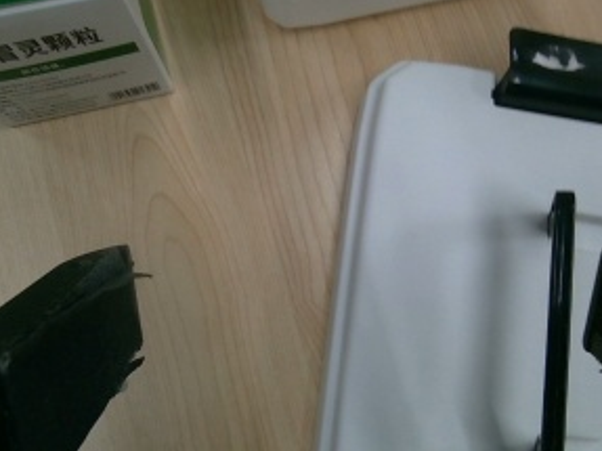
please estimate depth for the thin black handle @ <559, 330>
Options: 253mm | 431mm | 736mm | 148mm
Answer: 148mm
Between the spot at <200, 403> and the lid @ <447, 298>, what's the distance?
Options: 117mm | 63mm
Answer: 117mm
What's the depth of the black clasp @ <575, 78> in this frame?
Options: 121mm | 76mm | 194mm | 309mm
Answer: 194mm
Are the camera and the lid @ <447, 298> separated by more than 100mm?
Options: No | Yes
Answer: Yes
Please determine how far apart the spot at <24, 263> and the box @ <28, 47> are.
Options: 95mm | 31mm | 54mm | 17mm
Answer: 95mm
Under 410mm from the camera, the spot at <200, 403>?
Options: No | Yes
Answer: Yes
i need the depth for the spot at <252, 162>
Options: 403mm | 220mm
Answer: 220mm
